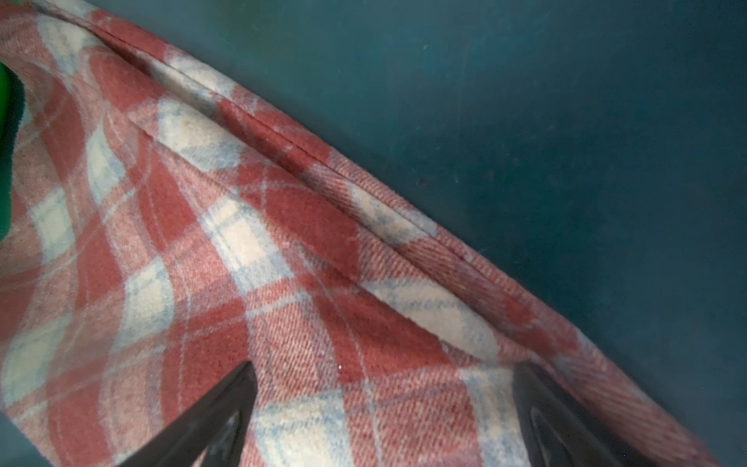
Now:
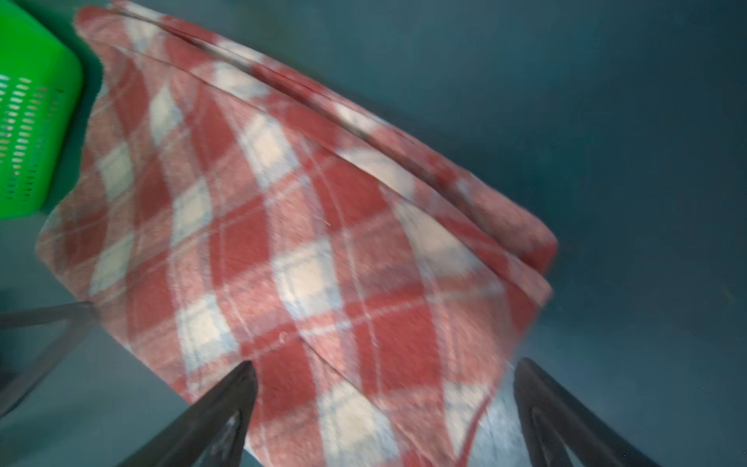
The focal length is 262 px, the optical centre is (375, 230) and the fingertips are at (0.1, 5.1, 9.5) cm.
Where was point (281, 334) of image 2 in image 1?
out of view
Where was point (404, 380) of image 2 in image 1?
out of view
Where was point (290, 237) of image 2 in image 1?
[282, 379]
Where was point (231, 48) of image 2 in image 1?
[187, 70]
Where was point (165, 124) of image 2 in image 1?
[104, 178]
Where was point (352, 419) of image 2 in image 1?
out of view
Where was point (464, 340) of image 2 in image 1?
out of view
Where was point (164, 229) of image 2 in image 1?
[111, 321]
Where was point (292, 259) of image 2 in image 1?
[284, 419]
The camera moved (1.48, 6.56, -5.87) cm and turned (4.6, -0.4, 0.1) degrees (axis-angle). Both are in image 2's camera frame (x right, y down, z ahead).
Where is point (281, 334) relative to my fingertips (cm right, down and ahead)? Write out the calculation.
Same point in image 1: out of view, so can't triangulate
Estimated depth ≈ 16.9 cm
Right of the camera ≈ -6.1 cm
Down from the camera ≈ 6.3 cm
From the fingertips = (right, down, depth) - fingertips = (-6.1, 6.3, 16.9) - (0.1, 5.1, 9.5) = (-6.2, 1.2, 7.4) cm
If I closed now, would that point be between the fingertips? no
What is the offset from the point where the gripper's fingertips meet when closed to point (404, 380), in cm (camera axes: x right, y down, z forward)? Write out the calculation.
Same point in image 1: out of view, so can't triangulate
Estimated depth ≈ 14.3 cm
Right of the camera ≈ 1.5 cm
Down from the camera ≈ 7.6 cm
From the fingertips = (right, down, depth) - fingertips = (1.5, 7.6, 14.3) - (0.1, 5.1, 9.5) = (1.4, 2.5, 4.8) cm
If I closed now, would that point be between the fingertips? no
